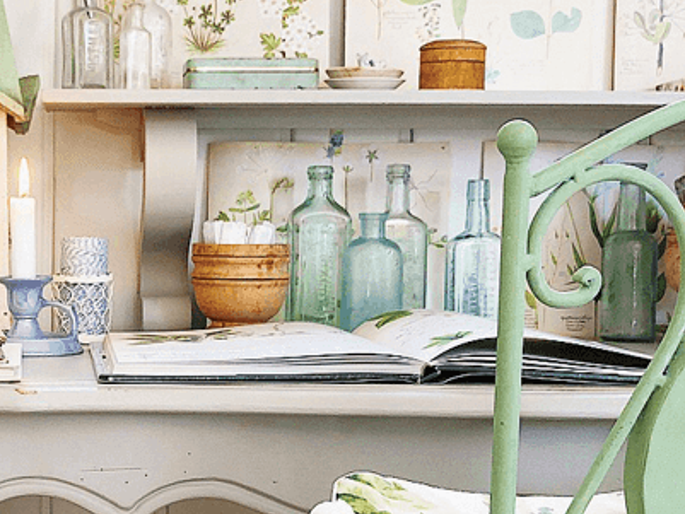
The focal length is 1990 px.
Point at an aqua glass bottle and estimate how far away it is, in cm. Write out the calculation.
Location: (316, 251)
Endpoints: (313, 320), (322, 166)
Size in pixels = sqrt((322 - 313)^2 + (320 - 166)^2) = 154 px
Physical size: about 18.6 cm
Distance from the camera = focal length * physical size / size in pixels = 1990 * 18.6 / 154 = 240.4 cm
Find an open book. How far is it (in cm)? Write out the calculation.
Location: (359, 356)
Endpoints: (93, 356), (646, 356)
Size in pixels = 646 - 93 = 553 px
Physical size: about 57.2 cm
Distance from the camera = focal length * physical size / size in pixels = 1990 * 57.2 / 553 = 205.8 cm
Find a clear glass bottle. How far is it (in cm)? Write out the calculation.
Location: (629, 270)
Endpoints: (627, 338), (632, 183)
Size in pixels = sqrt((632 - 627)^2 + (338 - 183)^2) = 155 px
Physical size: about 18.6 cm
Distance from the camera = focal length * physical size / size in pixels = 1990 * 18.6 / 155 = 238.8 cm
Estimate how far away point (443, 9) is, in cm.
242.6
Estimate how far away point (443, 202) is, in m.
2.451
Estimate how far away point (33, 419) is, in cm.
201.3
